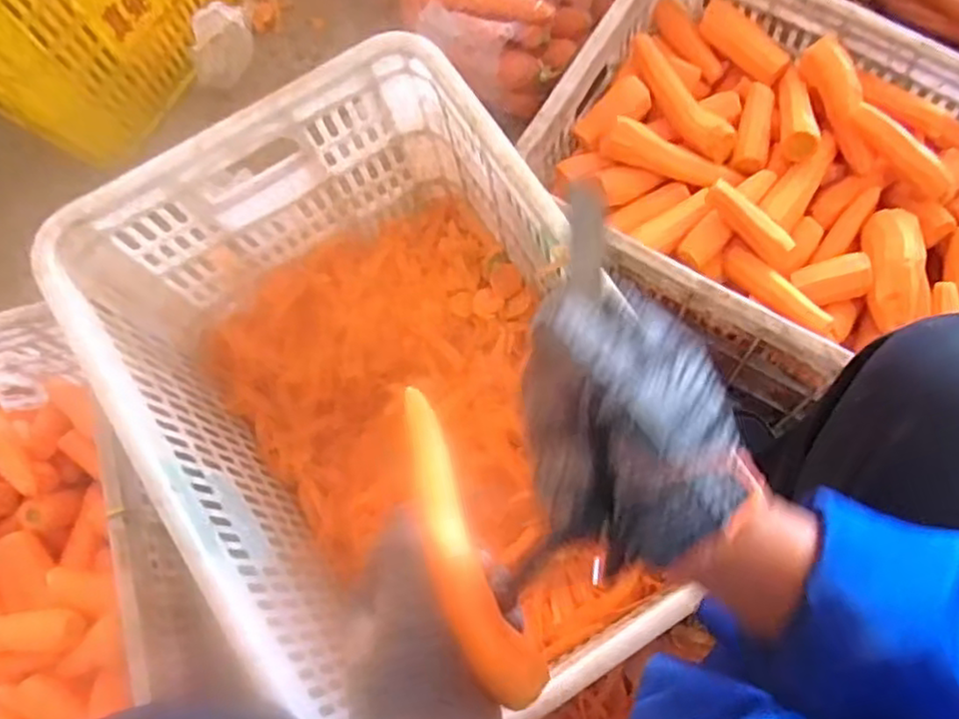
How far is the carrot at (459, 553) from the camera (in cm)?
37.5
